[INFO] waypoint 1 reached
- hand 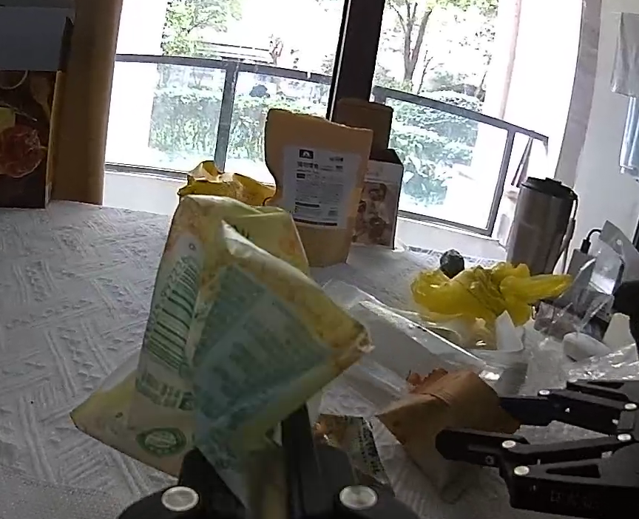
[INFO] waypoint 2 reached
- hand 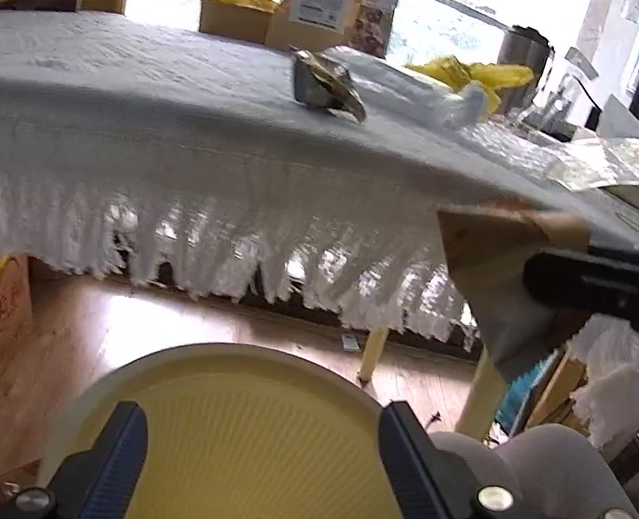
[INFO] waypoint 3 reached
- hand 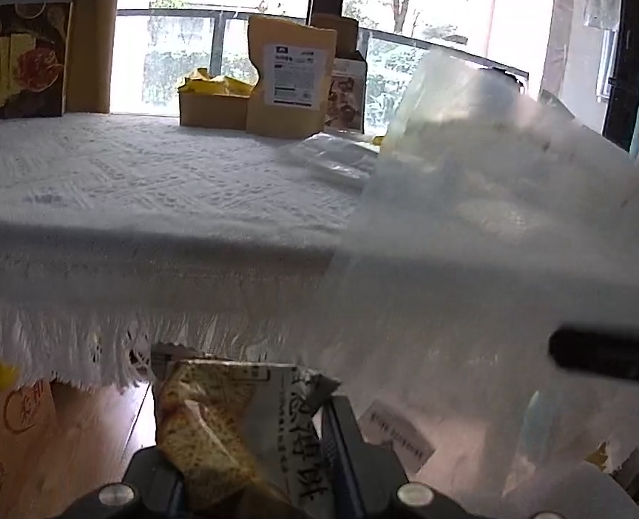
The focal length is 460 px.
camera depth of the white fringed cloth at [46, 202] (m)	0.283
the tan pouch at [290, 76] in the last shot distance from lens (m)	0.647
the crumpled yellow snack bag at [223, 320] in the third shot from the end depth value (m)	0.095
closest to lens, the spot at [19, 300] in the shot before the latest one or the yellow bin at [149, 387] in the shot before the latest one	yellow bin at [149, 387] in the shot before the latest one
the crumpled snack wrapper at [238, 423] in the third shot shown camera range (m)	0.100
